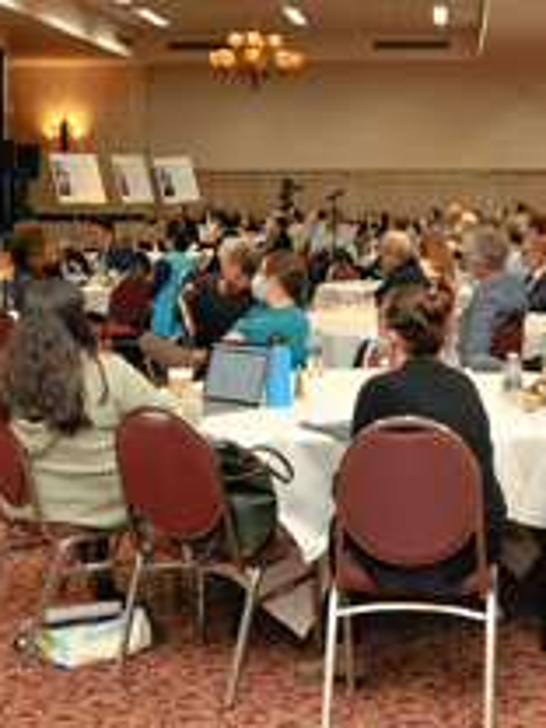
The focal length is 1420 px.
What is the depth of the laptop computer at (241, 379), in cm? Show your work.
Opposite edges: (204, 377), (267, 377)
Actual span ≈ 21.6 cm
Span in pixels = 267 − 204 = 63 px
Depth = focal length × actual span ÷ span in pixels = 1420 × 21.6 ÷ 63 = 486.9 cm
